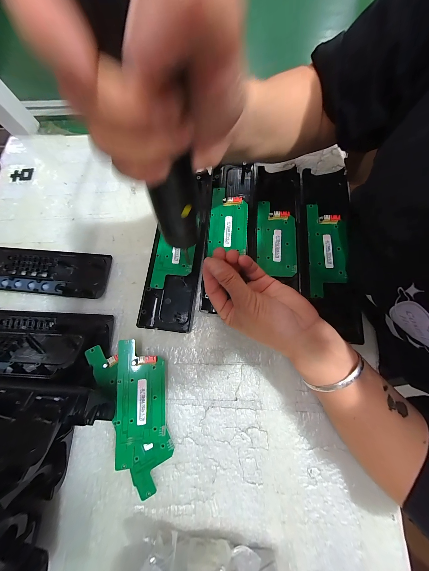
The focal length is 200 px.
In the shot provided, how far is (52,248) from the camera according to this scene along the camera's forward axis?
0.311m

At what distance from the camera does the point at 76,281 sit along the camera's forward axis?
0.291 metres

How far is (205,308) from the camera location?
256 mm

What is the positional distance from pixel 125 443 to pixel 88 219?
31.7cm

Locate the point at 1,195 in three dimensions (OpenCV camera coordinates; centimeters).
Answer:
(-36.5, -15.5, 34.2)

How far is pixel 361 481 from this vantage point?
213 mm

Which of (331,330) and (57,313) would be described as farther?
(57,313)

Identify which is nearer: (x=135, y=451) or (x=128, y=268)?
(x=135, y=451)

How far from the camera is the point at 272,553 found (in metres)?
0.204

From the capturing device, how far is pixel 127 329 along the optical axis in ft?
0.899

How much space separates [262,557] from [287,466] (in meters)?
0.079

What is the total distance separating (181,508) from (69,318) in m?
0.267

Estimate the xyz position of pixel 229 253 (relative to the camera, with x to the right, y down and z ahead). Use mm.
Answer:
(13, -30, 184)

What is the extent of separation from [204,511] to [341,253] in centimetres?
34.8

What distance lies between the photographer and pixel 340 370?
0.173 metres

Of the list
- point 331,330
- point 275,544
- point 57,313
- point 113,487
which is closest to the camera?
point 331,330

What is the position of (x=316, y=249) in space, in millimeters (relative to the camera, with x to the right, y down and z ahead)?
(142, -50, 275)

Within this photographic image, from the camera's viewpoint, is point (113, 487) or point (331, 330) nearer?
point (331, 330)

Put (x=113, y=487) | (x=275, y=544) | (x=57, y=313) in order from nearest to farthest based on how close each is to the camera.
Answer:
(x=275, y=544)
(x=113, y=487)
(x=57, y=313)

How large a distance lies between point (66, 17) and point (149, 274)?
22.5cm

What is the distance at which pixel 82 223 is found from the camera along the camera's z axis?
31.9cm

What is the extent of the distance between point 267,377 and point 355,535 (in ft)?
0.553

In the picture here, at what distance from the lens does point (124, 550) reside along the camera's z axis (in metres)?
0.217
